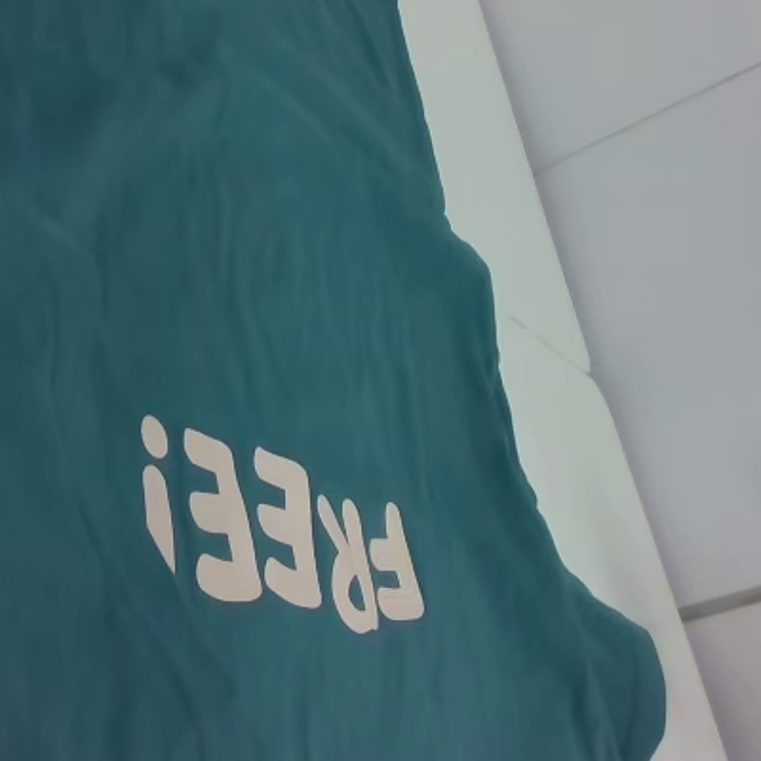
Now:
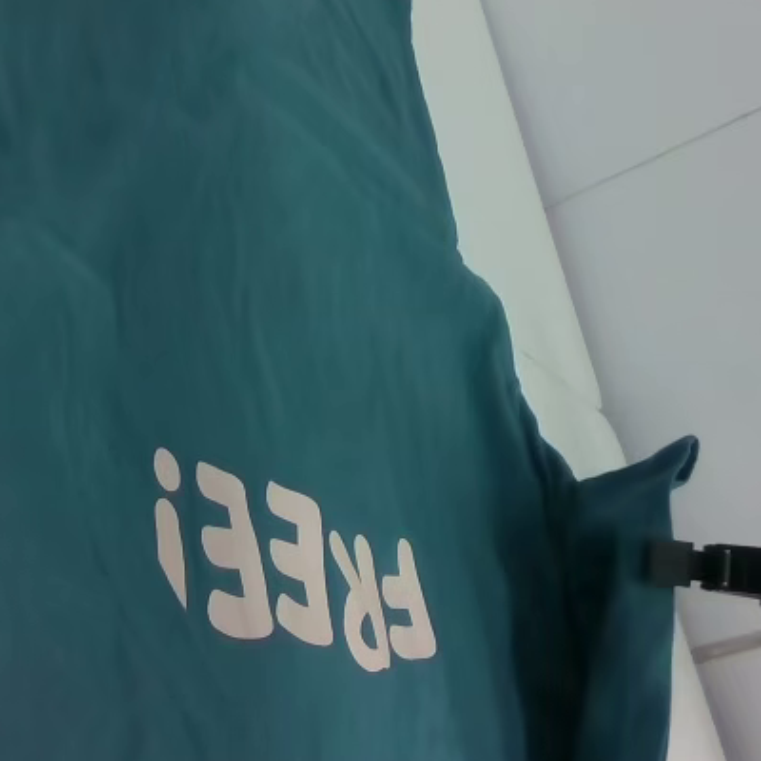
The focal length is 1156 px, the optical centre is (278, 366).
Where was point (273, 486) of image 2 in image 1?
[260, 451]
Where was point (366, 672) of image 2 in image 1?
[354, 633]
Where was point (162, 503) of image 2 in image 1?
[150, 470]
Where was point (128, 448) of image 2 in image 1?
[116, 416]
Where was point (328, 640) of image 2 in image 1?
[316, 602]
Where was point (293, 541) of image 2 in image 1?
[281, 505]
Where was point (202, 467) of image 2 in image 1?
[190, 433]
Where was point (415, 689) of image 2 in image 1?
[403, 649]
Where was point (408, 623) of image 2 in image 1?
[396, 584]
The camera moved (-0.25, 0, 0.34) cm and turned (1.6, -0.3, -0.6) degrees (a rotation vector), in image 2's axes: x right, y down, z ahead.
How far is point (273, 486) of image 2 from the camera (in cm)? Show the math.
In image 1: (260, 451)
Lens distortion: small
With the camera's turn undone = (260, 451) rotated by (-1.6, 0.3, 0.6) degrees = (265, 483)
Shift in x = 265 - 273 = -8 px, too small to triangulate
Depth ≈ 39.2 cm
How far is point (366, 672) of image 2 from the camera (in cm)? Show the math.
In image 1: (354, 633)
Lens distortion: small
With the camera's turn undone = (354, 633) rotated by (-1.6, 0.3, 0.6) degrees = (358, 668)
Shift in x = 358 - 366 = -8 px, too small to triangulate
Depth ≈ 39.9 cm
